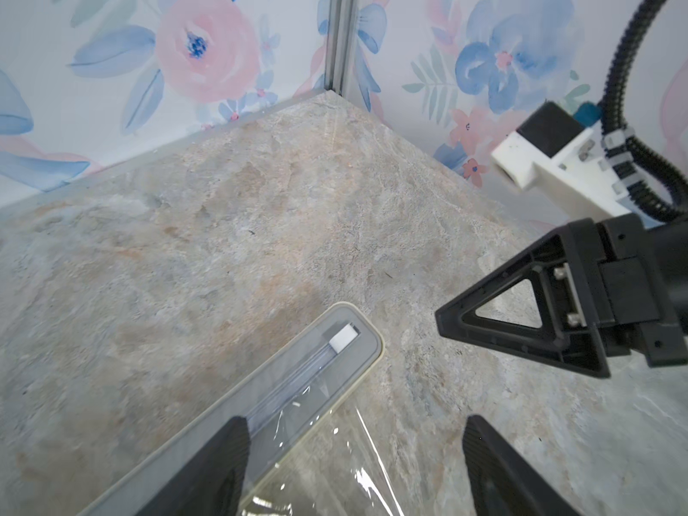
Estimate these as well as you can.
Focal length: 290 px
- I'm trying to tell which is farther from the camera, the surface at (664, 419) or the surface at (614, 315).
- the surface at (664, 419)
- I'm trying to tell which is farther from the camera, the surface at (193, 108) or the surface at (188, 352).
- the surface at (193, 108)
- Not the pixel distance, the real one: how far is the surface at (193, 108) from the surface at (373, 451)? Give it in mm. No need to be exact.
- 449 millimeters
